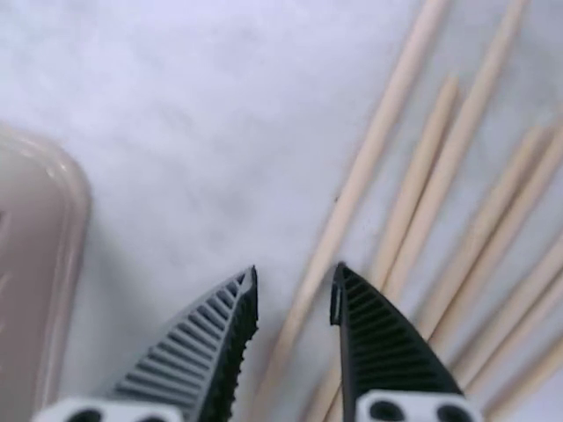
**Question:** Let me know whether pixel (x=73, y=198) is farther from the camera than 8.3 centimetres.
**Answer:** yes

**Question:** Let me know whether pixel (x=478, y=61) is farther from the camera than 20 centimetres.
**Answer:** no

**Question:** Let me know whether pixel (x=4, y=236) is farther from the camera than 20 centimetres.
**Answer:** no

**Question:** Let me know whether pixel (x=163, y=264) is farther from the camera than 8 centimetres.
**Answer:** yes

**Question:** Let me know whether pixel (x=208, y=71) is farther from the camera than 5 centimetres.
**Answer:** yes

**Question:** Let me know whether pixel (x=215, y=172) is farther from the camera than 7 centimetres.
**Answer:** yes

